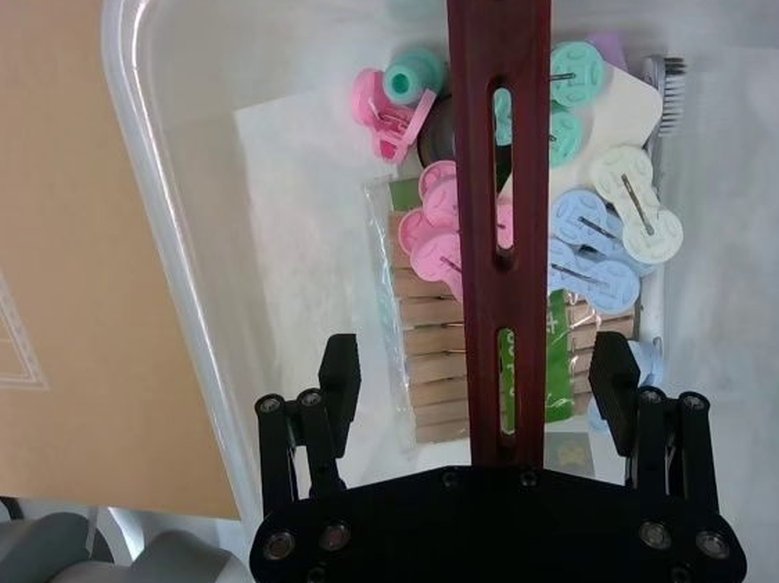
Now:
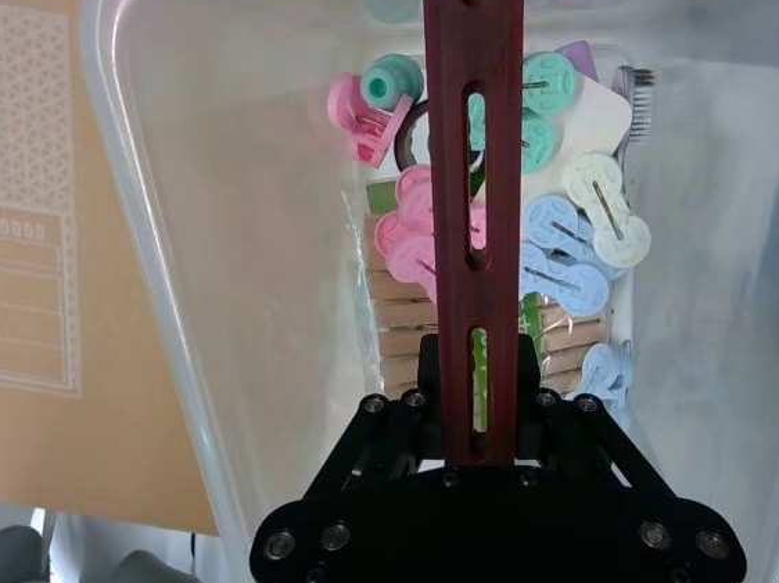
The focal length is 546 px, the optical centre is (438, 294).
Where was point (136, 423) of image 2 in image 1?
[110, 410]
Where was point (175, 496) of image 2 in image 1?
[173, 481]
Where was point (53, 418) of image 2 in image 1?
[32, 413]
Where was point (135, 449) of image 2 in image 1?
[118, 437]
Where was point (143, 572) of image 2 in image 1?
[172, 553]
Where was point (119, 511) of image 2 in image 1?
[126, 499]
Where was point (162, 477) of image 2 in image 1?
[154, 462]
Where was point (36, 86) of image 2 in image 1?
out of view
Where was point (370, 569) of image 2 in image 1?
on the gripper
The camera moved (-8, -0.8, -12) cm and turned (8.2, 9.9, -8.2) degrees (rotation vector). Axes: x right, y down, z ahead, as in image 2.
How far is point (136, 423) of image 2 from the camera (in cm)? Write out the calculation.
In image 1: (110, 410)
Lens distortion: small
Corrected for the turn = (110, 410) rotated by (-8.2, -9.9, 8.2) degrees = (-75, 452)
Disparity in x = -75 - 136 = -211 px
Pixels from centre = -75 - 438 = -513 px
Depth = (focal length × move right - pixels from centre × move ahead) / disparity = (546 × (-8) - (-513) × (-12)) / (-211) = (-4368 - 6156) / (-211) = -10524 / (-211) = 49.9 cm
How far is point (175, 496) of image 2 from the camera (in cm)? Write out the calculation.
In image 1: (173, 481)
Lens distortion: small
Corrected for the turn = (173, 481) rotated by (-8.2, -9.9, 8.2) degrees = (-14, 546)
Disparity in x = -14 - 175 = -189 px
Pixels from centre = -14 - 438 = -452 px
Depth = (focal length × move right - pixels from centre × move ahead) / disparity = (546 × (-8) - (-452) × (-12)) / (-189) = (-4368 - 5424) / (-189) = -9792 / (-189) = 51.8 cm
